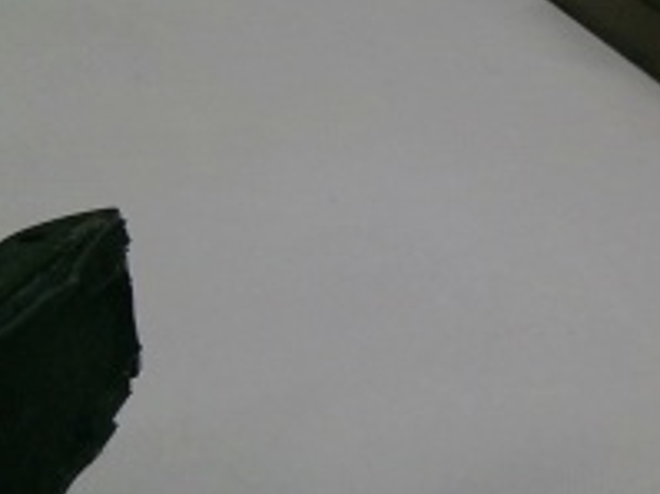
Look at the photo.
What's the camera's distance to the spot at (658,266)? Roughly 26.7 cm.
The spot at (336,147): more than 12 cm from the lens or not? Yes.
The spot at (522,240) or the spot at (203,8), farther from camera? The spot at (203,8).
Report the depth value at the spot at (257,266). Roughly 23.5 cm.
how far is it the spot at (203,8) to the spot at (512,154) Roughly 17.4 cm.
